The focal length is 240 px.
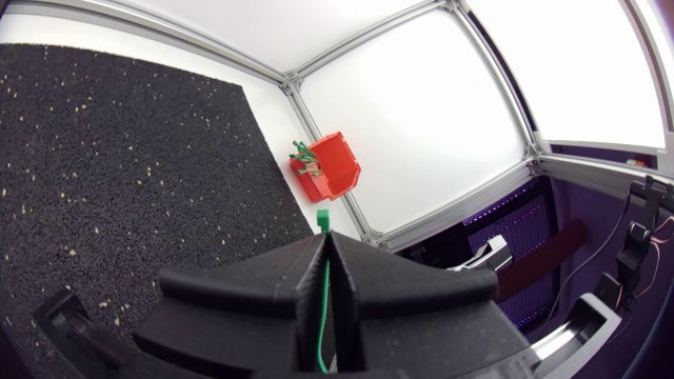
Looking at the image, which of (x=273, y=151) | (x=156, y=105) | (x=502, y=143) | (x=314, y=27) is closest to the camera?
(x=156, y=105)

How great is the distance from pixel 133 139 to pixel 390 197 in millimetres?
812

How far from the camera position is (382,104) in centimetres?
82.7

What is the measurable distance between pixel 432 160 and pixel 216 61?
0.76 meters

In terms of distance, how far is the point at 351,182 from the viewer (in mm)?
637

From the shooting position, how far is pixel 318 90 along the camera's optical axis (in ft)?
2.89

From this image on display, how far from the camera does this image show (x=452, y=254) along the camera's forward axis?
176.5cm

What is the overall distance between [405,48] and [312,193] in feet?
2.07

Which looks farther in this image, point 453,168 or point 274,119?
point 453,168

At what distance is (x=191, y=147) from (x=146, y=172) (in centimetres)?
9.4

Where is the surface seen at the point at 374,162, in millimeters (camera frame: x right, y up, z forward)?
(174, 33, 864)

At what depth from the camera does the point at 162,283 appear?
3.7cm

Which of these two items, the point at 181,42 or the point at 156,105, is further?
the point at 181,42

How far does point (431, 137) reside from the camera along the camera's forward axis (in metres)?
0.80

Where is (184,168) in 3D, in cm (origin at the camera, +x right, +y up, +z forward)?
(-19.0, 0.4, 27.9)

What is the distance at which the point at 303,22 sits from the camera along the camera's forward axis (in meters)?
0.60

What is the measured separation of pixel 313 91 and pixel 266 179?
54.2cm

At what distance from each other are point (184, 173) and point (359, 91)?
71.0cm

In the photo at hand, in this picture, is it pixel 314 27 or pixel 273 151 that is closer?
pixel 273 151

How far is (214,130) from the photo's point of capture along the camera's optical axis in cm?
37.4

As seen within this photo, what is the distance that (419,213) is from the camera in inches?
33.13

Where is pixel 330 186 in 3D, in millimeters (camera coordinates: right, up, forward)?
(10, -47, 738)

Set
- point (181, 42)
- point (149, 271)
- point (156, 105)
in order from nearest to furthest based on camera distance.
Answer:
point (149, 271) < point (156, 105) < point (181, 42)
